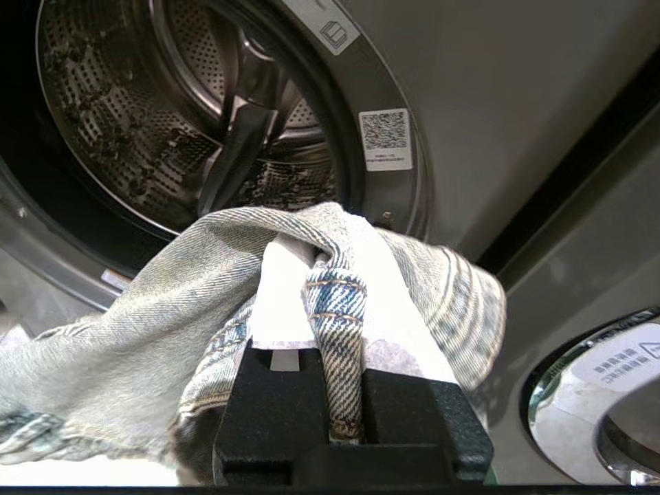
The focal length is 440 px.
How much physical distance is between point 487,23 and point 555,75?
2.32 inches

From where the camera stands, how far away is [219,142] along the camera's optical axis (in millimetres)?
1041

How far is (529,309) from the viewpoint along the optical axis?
45.3cm

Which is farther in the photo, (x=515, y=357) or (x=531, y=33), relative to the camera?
(x=515, y=357)

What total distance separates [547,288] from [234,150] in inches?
28.69

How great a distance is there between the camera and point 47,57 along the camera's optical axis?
0.52 m

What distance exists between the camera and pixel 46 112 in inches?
21.59

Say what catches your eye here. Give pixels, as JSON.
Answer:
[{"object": "jeans", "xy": [135, 324]}]

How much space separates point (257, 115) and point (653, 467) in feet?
2.98

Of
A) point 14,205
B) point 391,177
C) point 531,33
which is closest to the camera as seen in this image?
point 531,33

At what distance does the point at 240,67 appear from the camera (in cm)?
94.9

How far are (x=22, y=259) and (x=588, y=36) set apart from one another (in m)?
0.70

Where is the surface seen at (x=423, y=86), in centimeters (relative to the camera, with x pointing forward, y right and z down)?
(30.4, 6.1, -10.7)

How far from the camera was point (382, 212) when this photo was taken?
0.47 meters

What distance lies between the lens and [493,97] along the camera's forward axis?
306 millimetres

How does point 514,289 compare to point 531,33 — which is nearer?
point 531,33

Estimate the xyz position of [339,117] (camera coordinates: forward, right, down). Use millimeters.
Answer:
(399, 8, -116)

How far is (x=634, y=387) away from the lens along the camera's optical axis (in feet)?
1.56
